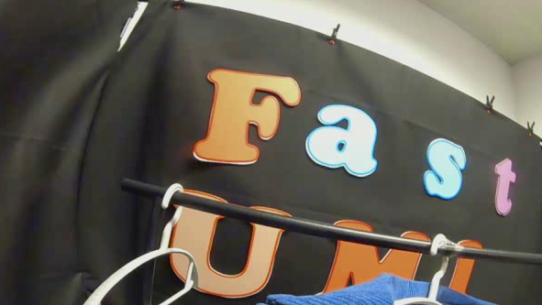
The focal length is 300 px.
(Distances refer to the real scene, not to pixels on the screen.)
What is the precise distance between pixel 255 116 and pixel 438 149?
62.0 centimetres

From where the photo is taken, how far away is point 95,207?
2.312ft

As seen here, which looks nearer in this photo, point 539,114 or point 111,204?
point 111,204

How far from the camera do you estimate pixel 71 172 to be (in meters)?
0.66

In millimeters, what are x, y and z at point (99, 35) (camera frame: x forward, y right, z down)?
(682, -507, -399)

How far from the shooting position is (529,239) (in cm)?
89.3

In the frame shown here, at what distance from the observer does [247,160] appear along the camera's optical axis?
2.513 ft

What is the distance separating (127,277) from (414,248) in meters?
0.78

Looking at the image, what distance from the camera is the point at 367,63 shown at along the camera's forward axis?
0.94 m

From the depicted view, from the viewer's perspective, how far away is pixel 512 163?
37.61 inches

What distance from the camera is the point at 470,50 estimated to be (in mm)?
1683

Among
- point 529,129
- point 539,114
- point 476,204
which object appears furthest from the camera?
point 539,114

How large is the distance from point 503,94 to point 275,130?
2012mm

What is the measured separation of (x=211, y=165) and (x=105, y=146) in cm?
32.5

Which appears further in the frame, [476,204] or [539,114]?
[539,114]

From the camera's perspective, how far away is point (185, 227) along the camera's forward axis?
70.7 cm

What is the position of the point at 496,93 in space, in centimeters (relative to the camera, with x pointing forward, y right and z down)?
(166.6, 162.9, -56.4)

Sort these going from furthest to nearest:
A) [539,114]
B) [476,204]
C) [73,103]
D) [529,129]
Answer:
[539,114], [529,129], [476,204], [73,103]

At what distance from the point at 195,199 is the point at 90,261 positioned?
24.01 inches

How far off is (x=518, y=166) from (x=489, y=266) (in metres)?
0.54

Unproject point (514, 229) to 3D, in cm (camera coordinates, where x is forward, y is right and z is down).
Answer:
(88.2, 102.6, 34.2)

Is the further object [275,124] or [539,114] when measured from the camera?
[539,114]

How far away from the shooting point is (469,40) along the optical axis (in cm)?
171.9
